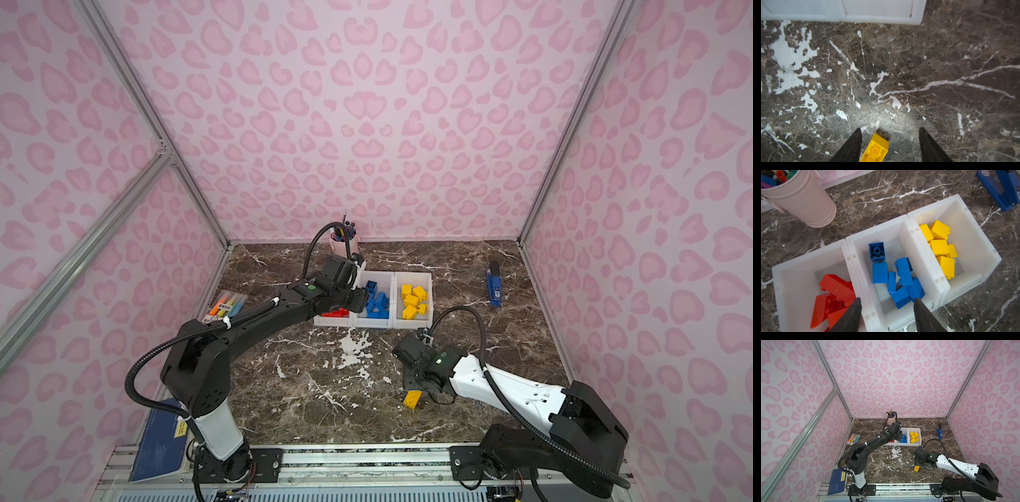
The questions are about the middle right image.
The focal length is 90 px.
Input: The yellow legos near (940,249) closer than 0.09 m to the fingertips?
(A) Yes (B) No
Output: B
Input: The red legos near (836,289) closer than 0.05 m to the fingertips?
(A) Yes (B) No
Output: B
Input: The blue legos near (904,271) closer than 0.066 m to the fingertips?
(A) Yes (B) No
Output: B
